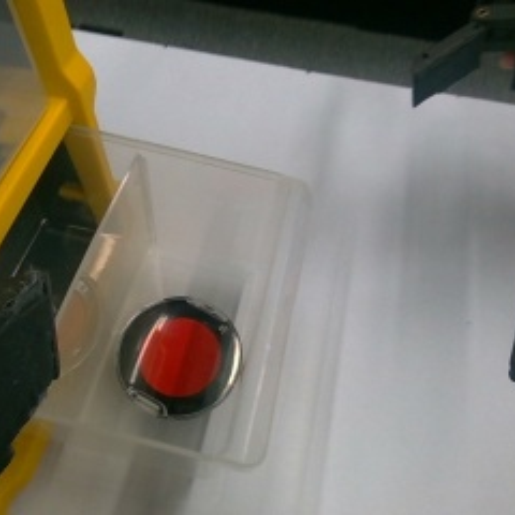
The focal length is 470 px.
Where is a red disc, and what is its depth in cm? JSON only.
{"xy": [181, 352], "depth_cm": 23.1}
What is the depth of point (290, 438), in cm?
24.2
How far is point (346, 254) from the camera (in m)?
0.30
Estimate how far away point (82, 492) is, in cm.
22.5
